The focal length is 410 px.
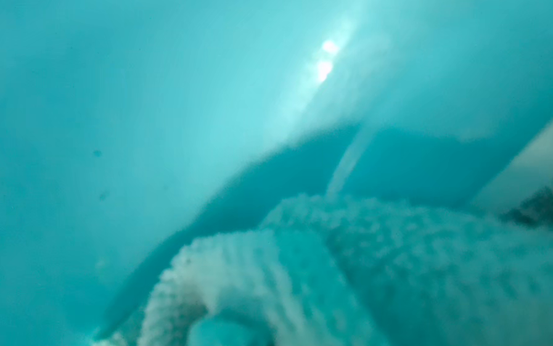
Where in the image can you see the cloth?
[471, 333]

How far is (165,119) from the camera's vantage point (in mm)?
63

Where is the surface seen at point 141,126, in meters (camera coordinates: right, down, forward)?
(-0.020, -0.006, 0.063)

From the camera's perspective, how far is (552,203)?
0.070 meters

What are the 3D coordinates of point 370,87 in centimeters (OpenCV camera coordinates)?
(1.3, -1.0, 5.9)

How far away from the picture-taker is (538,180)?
0.224ft

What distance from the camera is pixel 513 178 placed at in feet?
0.226

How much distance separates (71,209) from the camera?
0.218 ft

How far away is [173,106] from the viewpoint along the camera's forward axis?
0.062 m

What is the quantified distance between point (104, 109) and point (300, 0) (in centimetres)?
3.1

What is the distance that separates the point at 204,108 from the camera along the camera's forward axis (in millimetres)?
63

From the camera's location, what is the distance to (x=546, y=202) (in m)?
0.070
